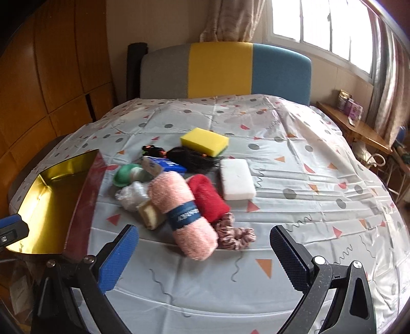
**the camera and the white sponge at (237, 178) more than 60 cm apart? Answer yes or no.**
No

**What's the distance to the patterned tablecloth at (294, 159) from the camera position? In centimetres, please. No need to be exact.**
36 cm

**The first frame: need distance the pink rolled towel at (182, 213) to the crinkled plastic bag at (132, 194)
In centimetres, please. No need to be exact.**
10 cm

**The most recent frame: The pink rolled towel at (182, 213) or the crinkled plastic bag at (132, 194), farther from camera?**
The crinkled plastic bag

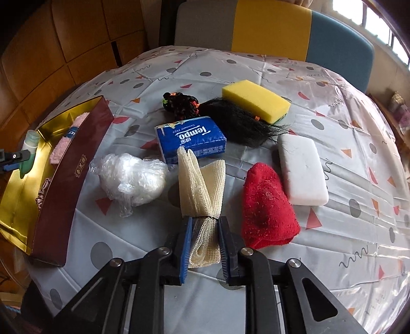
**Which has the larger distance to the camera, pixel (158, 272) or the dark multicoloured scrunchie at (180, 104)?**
The dark multicoloured scrunchie at (180, 104)

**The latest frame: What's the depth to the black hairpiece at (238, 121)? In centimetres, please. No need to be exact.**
19 cm

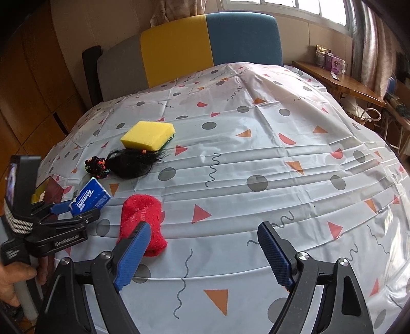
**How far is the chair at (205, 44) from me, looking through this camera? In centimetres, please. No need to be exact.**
57 cm

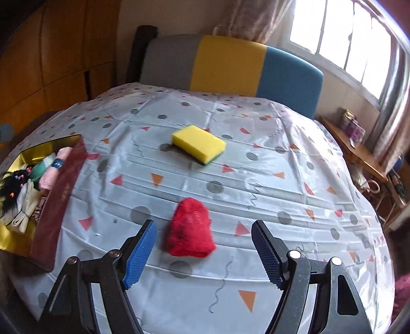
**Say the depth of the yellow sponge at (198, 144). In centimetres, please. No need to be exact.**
32 cm

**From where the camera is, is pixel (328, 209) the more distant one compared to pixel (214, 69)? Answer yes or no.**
No

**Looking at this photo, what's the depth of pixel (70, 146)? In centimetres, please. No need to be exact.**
26 cm

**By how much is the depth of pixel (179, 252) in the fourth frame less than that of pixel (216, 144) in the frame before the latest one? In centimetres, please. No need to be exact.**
10 cm

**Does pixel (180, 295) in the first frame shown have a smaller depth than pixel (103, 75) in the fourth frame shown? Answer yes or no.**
Yes

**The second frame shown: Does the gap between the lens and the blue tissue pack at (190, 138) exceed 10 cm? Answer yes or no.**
Yes

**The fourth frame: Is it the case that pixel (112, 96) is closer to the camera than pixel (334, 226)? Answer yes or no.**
No

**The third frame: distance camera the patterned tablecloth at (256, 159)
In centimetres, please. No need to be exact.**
24 cm

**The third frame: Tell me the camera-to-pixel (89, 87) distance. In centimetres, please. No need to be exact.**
79 cm

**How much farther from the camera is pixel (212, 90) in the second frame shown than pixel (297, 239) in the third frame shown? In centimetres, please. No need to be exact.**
13 cm

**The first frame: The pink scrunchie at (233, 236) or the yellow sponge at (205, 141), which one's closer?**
The pink scrunchie

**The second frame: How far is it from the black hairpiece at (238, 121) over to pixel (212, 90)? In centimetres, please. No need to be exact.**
15 cm

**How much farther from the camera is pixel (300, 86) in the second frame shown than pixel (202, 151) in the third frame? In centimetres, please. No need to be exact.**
5 cm

